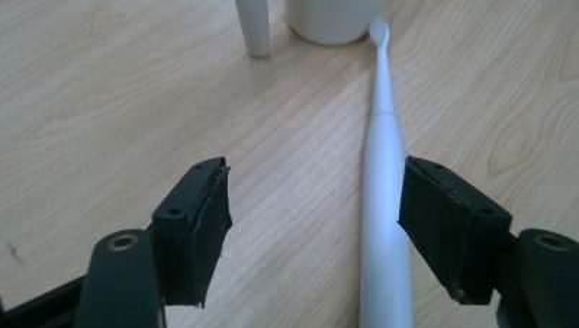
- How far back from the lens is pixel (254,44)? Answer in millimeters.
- 217 mm.
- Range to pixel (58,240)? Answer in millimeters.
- 181 mm.
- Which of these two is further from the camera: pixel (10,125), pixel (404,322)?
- Pixel (10,125).
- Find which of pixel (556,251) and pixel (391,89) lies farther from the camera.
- Pixel (391,89).
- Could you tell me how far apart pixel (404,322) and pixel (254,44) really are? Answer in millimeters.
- 189 mm.
